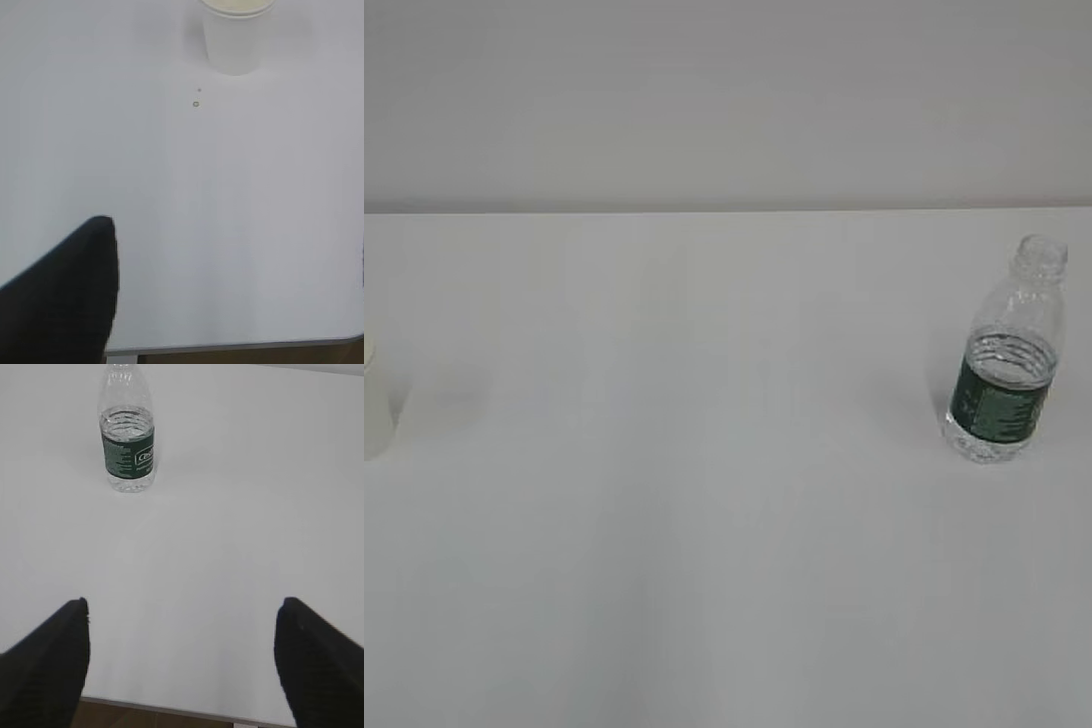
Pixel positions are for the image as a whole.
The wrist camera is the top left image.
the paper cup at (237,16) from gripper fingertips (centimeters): 32.6
